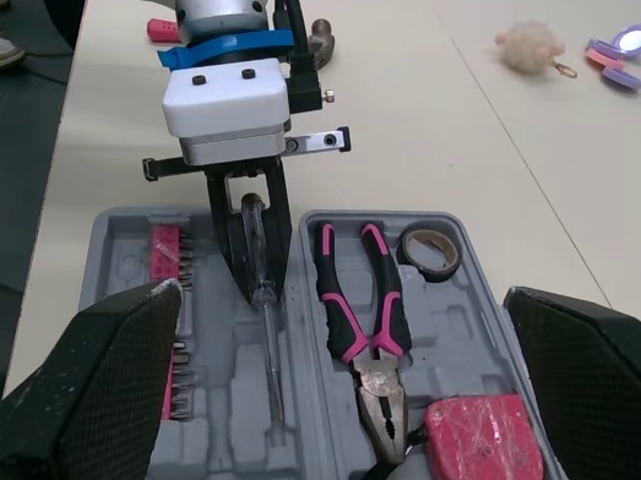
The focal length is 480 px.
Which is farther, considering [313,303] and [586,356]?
[313,303]

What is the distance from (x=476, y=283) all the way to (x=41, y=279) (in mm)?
271

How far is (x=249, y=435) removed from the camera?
230 mm

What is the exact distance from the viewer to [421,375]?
269 mm

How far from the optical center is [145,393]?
0.077 metres

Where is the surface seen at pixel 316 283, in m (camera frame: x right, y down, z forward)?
(-0.002, 0.027, 0.292)

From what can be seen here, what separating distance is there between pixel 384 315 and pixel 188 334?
112 millimetres

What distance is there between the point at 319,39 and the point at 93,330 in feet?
1.554

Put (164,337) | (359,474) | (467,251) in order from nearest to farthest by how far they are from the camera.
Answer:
(164,337), (359,474), (467,251)

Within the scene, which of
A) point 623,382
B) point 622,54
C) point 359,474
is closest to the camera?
point 623,382

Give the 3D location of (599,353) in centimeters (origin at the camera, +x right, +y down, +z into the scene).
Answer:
(4.1, 1.7, 7.1)

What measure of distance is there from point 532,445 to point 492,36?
0.513 m

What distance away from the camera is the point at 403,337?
27.6 cm

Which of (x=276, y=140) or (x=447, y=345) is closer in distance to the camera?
(x=276, y=140)

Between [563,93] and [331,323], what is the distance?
1.408 feet

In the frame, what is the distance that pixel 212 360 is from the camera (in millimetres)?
254

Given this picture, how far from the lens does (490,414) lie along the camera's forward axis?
253 millimetres

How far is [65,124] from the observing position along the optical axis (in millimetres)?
380

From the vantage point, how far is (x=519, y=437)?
0.247 m

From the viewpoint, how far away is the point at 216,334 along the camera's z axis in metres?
0.265

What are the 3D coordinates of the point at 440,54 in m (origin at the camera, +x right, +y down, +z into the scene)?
(0.134, -0.207, 0.550)

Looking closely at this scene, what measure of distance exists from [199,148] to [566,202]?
34.5 cm

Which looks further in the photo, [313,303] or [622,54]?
[622,54]
